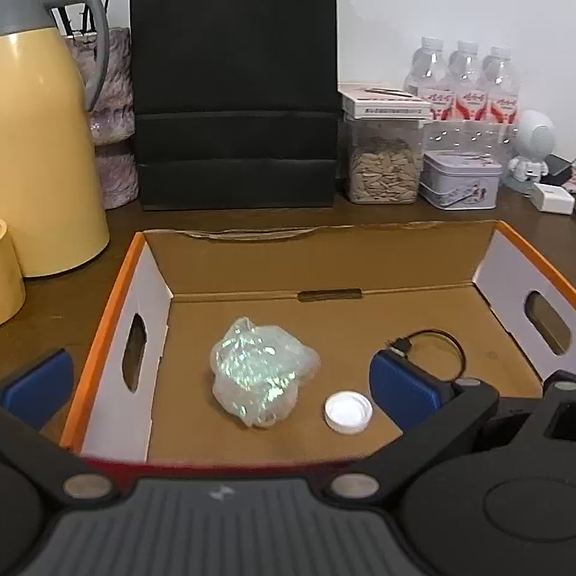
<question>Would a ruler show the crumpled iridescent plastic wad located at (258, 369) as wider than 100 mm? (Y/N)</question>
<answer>N</answer>
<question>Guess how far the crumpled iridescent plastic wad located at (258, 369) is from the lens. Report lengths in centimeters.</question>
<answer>Roughly 25.1 cm.</answer>
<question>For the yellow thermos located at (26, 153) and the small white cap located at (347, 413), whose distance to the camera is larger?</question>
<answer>It would be the yellow thermos.</answer>
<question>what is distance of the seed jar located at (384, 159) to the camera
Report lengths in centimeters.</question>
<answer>The camera is 54.7 cm from the seed jar located at (384, 159).</answer>
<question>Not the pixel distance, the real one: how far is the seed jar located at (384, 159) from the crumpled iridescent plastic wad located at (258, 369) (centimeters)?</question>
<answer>Roughly 39.2 cm.</answer>
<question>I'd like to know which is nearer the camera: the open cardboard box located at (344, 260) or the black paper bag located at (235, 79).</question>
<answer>The open cardboard box is closer.</answer>
